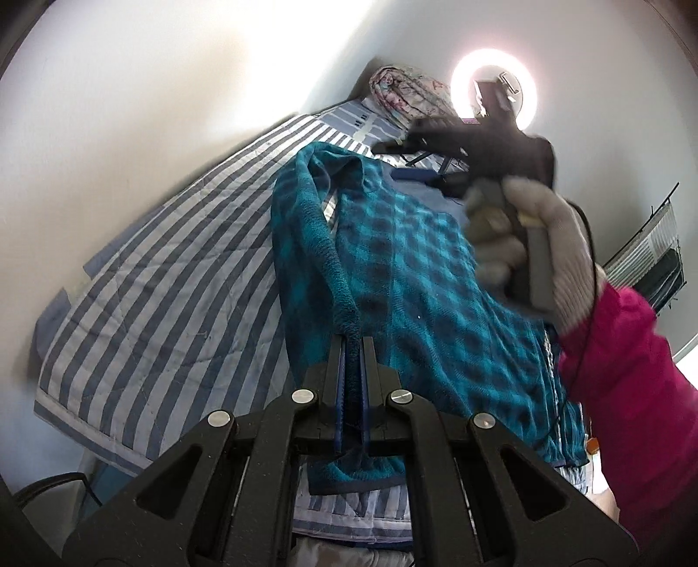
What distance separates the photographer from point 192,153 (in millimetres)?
280

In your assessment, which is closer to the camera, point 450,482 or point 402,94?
point 450,482

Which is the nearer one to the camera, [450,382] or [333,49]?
[450,382]

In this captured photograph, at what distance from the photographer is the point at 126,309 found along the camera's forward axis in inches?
6.62

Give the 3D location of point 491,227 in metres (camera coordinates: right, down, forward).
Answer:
(0.106, -0.037, 0.179)

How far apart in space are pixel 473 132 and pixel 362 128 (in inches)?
30.15

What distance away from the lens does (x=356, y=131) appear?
2.545 feet

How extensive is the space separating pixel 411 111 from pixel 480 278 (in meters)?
1.216

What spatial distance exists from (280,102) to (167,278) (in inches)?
17.18

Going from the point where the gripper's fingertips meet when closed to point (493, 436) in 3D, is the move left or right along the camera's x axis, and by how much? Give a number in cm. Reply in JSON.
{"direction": "right", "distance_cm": 3.8}

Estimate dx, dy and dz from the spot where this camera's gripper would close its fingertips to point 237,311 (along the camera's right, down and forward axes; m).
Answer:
(-0.104, -0.002, 0.100)

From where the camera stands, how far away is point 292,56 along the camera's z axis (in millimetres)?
347

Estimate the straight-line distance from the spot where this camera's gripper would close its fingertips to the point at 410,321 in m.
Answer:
0.199

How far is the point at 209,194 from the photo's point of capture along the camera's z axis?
0.288m

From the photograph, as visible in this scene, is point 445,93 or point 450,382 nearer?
point 450,382

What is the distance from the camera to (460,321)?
368 mm

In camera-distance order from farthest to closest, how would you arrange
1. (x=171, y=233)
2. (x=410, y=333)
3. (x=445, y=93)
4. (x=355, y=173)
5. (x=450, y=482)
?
(x=445, y=93)
(x=355, y=173)
(x=410, y=333)
(x=171, y=233)
(x=450, y=482)

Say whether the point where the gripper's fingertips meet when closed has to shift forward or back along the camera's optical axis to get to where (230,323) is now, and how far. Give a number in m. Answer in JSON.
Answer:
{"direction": "forward", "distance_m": 0.089}

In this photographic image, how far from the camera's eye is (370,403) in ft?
0.243

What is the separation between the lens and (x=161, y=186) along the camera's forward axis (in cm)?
25.1

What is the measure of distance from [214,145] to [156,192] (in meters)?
0.126

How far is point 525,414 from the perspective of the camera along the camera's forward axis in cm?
30.5

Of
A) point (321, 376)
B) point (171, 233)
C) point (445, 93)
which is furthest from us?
point (445, 93)

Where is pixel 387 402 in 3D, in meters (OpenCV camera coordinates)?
(0.011, 0.038, 0.074)

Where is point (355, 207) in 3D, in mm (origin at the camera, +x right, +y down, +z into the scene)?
(8, -109, 413)

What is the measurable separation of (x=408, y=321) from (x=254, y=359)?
0.184 meters

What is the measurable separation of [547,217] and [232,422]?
8.72 inches
